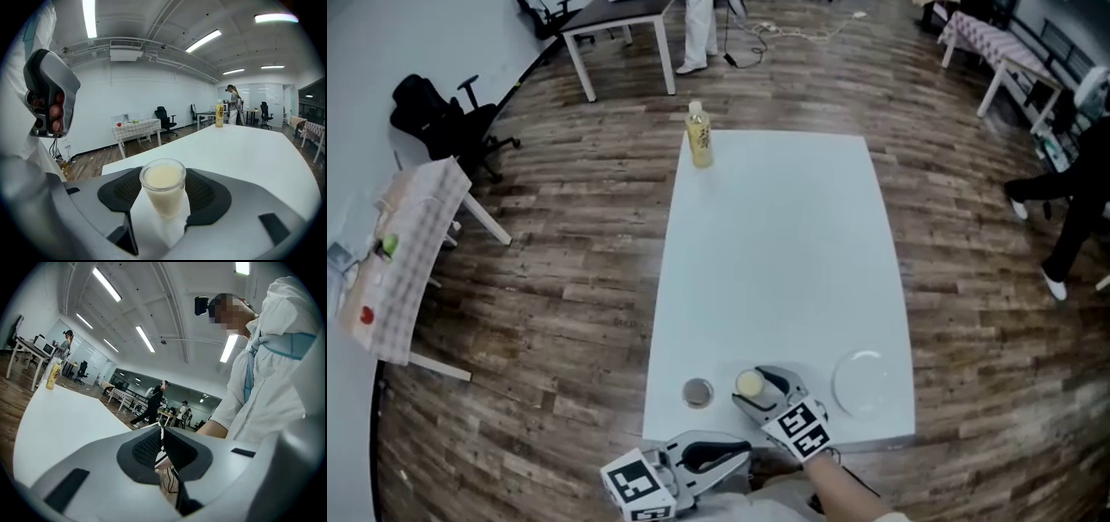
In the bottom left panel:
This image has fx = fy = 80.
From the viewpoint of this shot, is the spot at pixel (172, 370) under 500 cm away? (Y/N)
Y
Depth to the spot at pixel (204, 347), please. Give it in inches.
88.0 in
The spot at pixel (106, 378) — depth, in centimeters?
496.2 cm
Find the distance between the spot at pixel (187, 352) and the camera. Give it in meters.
2.769 m
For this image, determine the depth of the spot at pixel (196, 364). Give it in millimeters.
3159 mm
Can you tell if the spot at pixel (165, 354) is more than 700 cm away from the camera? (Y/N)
N
